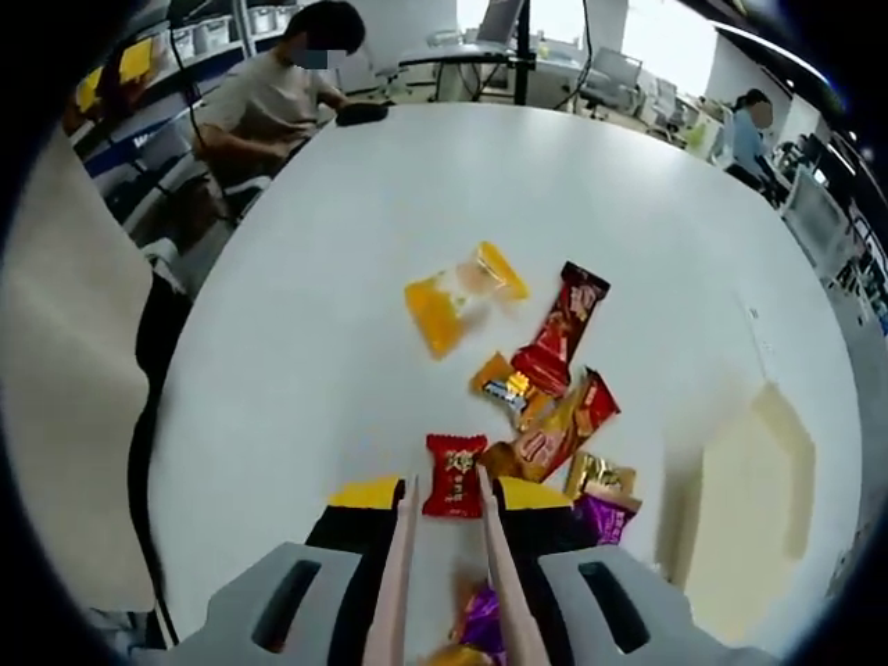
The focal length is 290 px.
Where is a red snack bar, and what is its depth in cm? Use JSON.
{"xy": [544, 360], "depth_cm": 16.4}
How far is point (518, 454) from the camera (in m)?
0.139
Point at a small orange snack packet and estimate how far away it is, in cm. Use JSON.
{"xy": [448, 304], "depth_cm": 17.6}
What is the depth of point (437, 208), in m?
0.246
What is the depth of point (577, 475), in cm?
13.6
